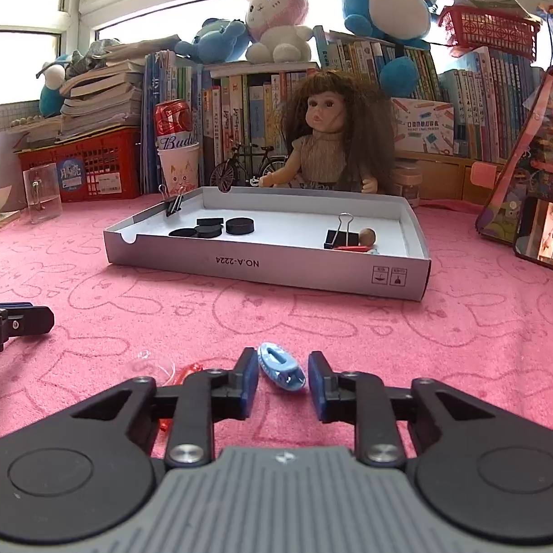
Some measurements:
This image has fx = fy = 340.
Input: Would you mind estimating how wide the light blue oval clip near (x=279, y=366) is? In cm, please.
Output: I'd put it at 1.6 centimeters.
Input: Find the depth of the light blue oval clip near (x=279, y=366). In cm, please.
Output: Depth: 16.3 centimeters.
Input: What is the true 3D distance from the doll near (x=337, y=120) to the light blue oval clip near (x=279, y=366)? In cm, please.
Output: They're about 42.5 centimeters apart.
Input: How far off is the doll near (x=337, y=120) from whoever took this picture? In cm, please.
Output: Close to 47.3 centimeters.
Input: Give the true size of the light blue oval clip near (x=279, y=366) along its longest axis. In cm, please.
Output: I'd put the light blue oval clip near (x=279, y=366) at 3.1 centimeters.
